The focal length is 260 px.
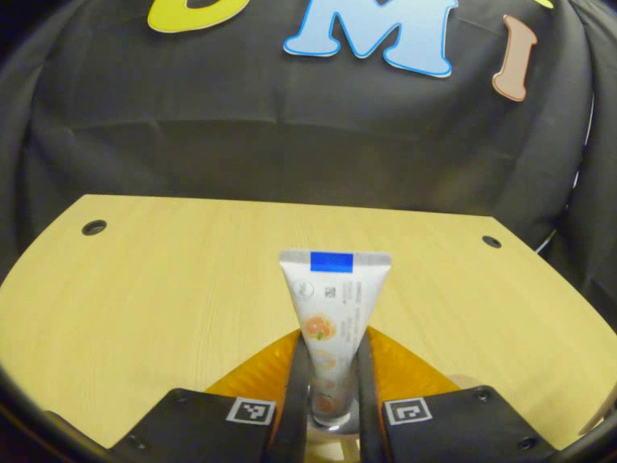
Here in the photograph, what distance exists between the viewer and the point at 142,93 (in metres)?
0.446

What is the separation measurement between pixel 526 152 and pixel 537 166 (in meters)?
0.059

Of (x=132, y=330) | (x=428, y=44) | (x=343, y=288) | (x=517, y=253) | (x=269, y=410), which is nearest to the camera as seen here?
(x=269, y=410)

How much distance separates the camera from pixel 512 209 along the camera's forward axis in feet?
1.879

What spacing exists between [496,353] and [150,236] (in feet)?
2.027

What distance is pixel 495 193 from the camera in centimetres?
58.6

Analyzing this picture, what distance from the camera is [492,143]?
503mm

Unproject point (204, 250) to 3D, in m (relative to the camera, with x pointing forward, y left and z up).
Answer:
(0.417, 0.177, -0.037)

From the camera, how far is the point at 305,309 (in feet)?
0.351

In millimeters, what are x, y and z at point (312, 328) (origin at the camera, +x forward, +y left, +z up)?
(110, -1, -49)

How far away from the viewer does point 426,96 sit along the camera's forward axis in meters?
0.471

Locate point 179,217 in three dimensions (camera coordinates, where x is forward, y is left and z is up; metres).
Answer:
(0.498, 0.272, 0.032)

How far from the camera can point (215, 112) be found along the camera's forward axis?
0.501 m

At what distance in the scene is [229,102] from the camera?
0.488m

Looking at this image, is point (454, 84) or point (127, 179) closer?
point (454, 84)

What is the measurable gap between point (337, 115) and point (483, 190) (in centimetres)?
45.8

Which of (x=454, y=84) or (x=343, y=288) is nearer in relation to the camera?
(x=343, y=288)

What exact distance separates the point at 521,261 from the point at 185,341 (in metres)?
0.723

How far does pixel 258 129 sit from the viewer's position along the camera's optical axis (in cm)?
53.2

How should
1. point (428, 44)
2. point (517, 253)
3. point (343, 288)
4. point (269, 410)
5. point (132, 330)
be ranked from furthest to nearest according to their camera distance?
point (517, 253) > point (428, 44) > point (132, 330) > point (343, 288) > point (269, 410)

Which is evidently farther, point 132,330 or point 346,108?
point 346,108

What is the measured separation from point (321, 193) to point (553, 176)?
0.670m

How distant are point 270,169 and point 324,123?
0.175 m
